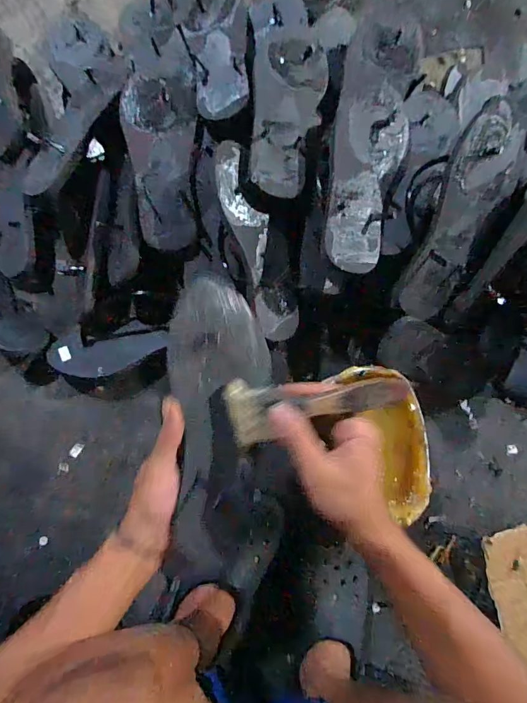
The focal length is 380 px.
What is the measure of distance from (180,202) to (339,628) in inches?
22.75

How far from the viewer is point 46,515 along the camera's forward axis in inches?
20.61

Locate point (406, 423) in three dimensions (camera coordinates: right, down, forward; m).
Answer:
(0.185, 0.094, 0.492)

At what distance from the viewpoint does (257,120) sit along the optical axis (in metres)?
0.472

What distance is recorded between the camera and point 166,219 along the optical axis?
499mm

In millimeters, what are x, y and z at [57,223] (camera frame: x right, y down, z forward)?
(-293, -182, 553)

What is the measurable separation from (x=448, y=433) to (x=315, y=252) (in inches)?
12.91

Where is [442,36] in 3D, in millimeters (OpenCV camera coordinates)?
(298, -523, 658)

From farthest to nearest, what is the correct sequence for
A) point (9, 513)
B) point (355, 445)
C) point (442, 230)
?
1. point (9, 513)
2. point (442, 230)
3. point (355, 445)

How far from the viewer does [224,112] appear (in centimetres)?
48.6

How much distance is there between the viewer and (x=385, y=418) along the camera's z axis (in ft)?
1.643

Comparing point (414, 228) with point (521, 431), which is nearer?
point (414, 228)

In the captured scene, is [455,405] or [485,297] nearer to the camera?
[485,297]

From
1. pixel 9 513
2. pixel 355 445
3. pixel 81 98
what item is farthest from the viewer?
pixel 81 98

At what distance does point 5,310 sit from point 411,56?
0.654 metres

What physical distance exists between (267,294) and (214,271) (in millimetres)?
87

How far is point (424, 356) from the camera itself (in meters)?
0.507

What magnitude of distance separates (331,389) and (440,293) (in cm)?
25.4

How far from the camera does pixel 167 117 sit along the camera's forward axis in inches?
19.36

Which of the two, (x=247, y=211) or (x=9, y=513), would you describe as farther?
(x=9, y=513)

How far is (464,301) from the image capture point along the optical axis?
490 millimetres

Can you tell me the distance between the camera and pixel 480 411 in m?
0.568

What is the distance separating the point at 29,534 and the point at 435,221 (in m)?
0.660
